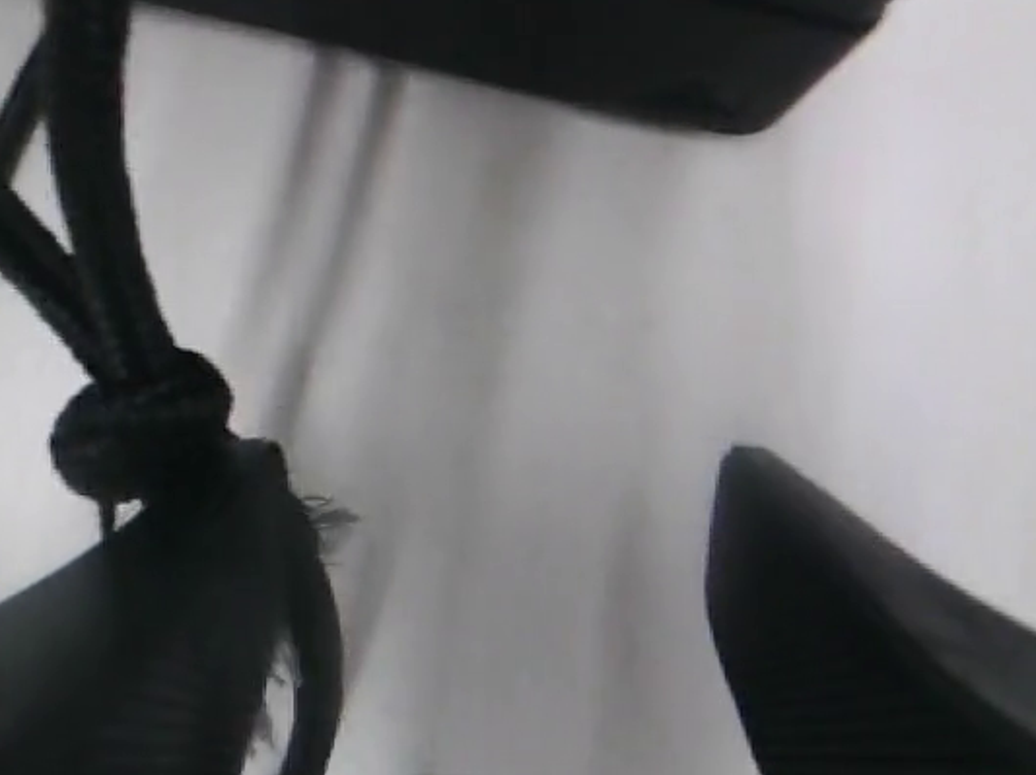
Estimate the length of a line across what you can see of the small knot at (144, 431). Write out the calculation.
True span ≈ 1.3 cm
Edge pixels: (127, 387), (167, 490)
Apparent span = √((167 - 127)² + (490 - 387)²) = 110 px
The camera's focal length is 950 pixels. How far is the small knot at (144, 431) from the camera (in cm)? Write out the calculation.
Distance from the camera = focal length · true span / apparent span = 950 · 1.3 / 110 = 11.2 cm
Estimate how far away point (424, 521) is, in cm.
21.7
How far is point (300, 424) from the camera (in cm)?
22.0
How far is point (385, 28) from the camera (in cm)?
21.3
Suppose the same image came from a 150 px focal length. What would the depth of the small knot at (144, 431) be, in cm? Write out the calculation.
Distance from the camera = focal length · true span / apparent span = 150 · 1.3 / 110 = 1.8 cm
